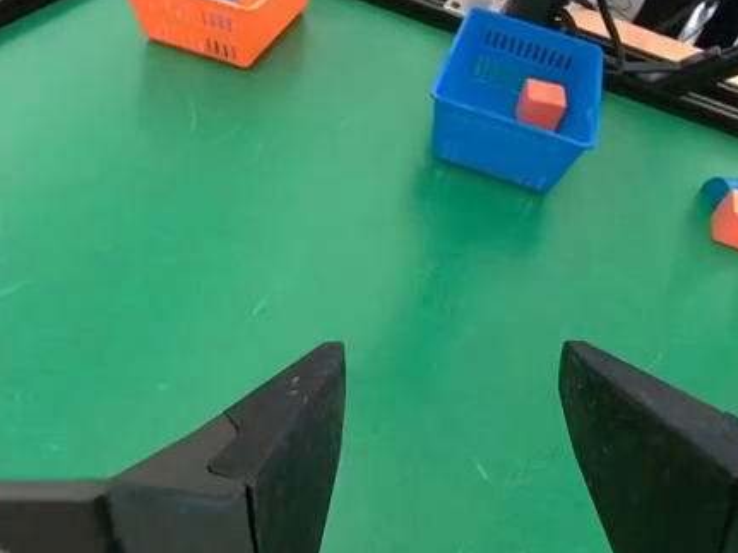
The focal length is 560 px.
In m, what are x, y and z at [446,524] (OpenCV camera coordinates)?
(0.034, 0.109, 0.241)

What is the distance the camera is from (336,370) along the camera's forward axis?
94 mm

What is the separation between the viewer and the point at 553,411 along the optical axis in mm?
285

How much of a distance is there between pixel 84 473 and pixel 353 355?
0.427 ft

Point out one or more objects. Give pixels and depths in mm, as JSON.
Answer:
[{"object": "red block", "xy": [541, 101], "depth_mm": 420}]

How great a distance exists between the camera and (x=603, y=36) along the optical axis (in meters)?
0.530

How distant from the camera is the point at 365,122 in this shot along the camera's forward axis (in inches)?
16.58

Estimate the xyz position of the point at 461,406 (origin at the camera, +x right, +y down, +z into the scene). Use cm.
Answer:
(4.7, 6.6, 28.0)

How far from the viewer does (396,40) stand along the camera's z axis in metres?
0.507

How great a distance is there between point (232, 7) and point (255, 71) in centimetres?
5.4

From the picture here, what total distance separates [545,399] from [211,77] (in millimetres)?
334

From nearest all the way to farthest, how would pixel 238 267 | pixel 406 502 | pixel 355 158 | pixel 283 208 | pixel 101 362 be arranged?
pixel 406 502 → pixel 101 362 → pixel 238 267 → pixel 283 208 → pixel 355 158

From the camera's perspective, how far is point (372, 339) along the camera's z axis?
0.981 feet

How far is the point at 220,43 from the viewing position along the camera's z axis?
42.6 cm

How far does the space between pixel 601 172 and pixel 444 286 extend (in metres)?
0.189

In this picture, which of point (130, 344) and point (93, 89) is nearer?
point (130, 344)

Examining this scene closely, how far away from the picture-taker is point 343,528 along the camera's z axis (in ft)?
0.772

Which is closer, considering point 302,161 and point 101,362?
point 101,362
